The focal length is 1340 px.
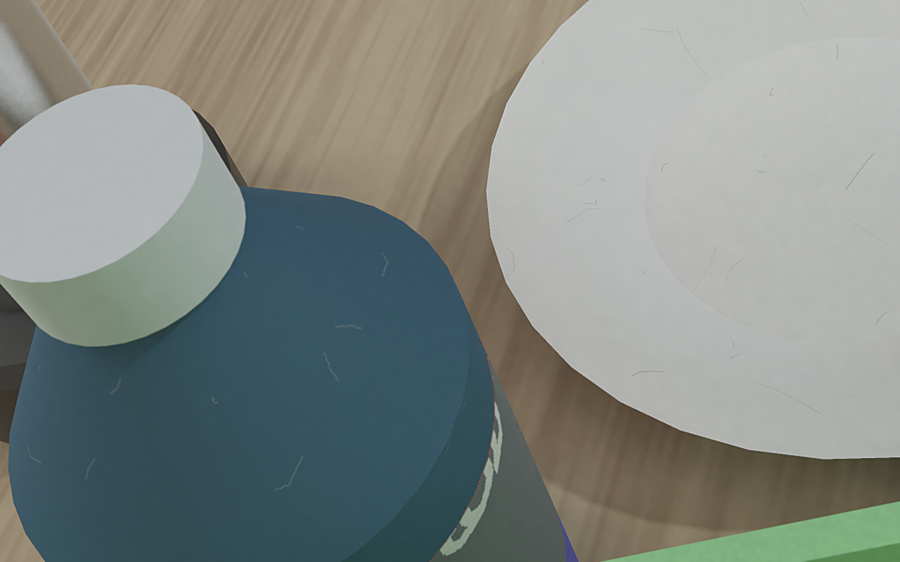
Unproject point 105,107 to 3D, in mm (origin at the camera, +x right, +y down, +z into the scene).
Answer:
(-42, -21, 164)

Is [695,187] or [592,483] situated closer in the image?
[592,483]

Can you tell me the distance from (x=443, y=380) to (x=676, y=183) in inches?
6.19

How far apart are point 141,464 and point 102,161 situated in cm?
3.8

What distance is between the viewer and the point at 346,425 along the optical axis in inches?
6.68

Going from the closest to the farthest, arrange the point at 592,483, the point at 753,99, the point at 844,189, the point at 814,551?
the point at 814,551, the point at 592,483, the point at 844,189, the point at 753,99

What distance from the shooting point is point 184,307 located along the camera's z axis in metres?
0.157

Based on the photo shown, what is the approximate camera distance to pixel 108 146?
0.523ft

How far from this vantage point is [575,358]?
0.283 metres

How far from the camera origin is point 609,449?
0.289m

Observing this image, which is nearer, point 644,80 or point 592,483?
point 592,483

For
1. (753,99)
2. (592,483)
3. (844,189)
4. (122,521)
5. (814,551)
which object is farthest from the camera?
(753,99)

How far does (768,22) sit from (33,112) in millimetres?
181

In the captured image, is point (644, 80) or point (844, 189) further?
point (644, 80)

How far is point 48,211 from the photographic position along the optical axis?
15.5 cm

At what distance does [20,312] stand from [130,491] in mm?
155

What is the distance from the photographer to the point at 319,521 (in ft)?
0.554

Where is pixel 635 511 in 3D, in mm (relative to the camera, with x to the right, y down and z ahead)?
(39, 48, 279)

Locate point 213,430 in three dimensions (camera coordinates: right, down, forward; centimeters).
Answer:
(-2.9, 1.8, 16.4)

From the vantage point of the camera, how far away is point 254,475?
0.545 feet

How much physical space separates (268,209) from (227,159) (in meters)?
0.156

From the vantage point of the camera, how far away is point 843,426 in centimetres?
26.0
